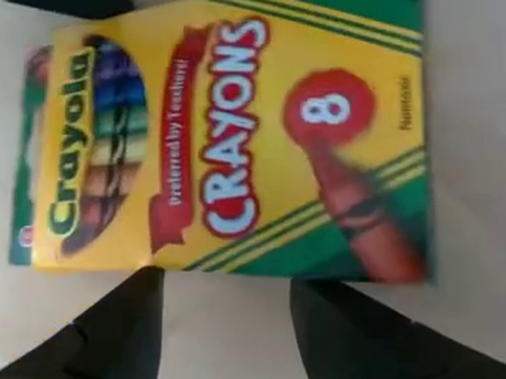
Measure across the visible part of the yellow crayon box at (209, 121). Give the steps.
Real span ≈ 9.4 cm
Opposite edges: (42, 125), (423, 117)
Span in pixels = √((423 - 42)² + (125 - 117)²) = 381 px
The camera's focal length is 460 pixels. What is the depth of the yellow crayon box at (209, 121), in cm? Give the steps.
Distance from the camera = focal length · real span / span in pixels = 460 · 9.4 / 381 = 11.3 cm
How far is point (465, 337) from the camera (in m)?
0.10
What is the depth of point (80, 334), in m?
0.07
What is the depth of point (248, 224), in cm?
10.1
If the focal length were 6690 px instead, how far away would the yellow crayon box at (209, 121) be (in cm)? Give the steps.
Distance from the camera = focal length · real span / span in pixels = 6690 · 9.4 / 381 = 165.1 cm
